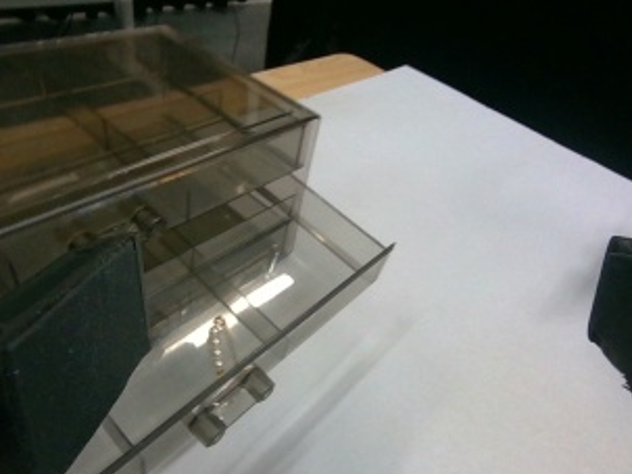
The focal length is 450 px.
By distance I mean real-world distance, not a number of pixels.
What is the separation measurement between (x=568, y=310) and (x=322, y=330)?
0.603 feet

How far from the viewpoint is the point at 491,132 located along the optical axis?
50.1 cm

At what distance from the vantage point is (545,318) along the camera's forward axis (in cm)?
30.7

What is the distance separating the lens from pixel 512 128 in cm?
51.7

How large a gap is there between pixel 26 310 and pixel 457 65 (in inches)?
40.00

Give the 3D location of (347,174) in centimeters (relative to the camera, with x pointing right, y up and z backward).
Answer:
(2.7, 5.4, -39.0)

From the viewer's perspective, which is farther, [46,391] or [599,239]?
[599,239]

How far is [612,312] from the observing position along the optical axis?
78 mm

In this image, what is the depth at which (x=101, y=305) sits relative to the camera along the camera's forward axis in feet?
0.240

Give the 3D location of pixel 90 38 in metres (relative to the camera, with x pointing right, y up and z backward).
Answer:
(-0.128, 0.113, -0.258)

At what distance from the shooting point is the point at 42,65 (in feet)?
0.787

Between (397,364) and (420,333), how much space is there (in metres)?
0.029

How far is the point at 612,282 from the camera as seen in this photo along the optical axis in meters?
0.078

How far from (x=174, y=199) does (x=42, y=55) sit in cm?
12.9

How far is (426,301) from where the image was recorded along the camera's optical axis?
299mm

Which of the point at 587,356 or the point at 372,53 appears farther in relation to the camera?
the point at 372,53

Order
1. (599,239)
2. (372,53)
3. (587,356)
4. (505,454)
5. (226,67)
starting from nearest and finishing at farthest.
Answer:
(505,454), (226,67), (587,356), (599,239), (372,53)

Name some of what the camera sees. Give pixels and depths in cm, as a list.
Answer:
- small handle (232,408): 17.3 cm
